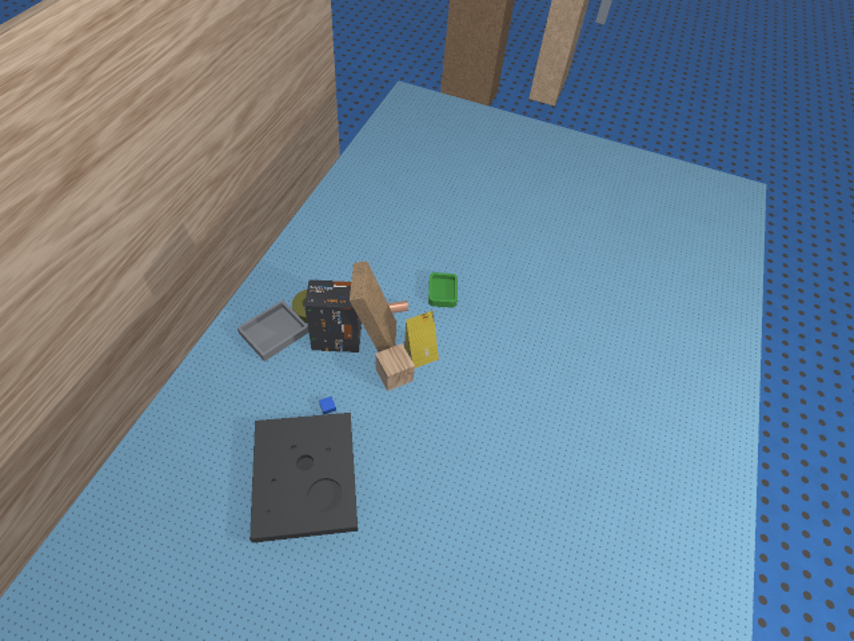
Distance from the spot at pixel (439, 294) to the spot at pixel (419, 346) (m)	0.164
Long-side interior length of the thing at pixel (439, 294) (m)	0.065
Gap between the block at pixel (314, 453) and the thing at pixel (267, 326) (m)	0.131
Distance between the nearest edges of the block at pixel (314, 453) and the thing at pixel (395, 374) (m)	0.083
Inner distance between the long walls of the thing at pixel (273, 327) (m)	0.073
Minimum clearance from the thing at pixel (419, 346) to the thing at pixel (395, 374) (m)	0.012
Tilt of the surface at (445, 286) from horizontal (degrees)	1
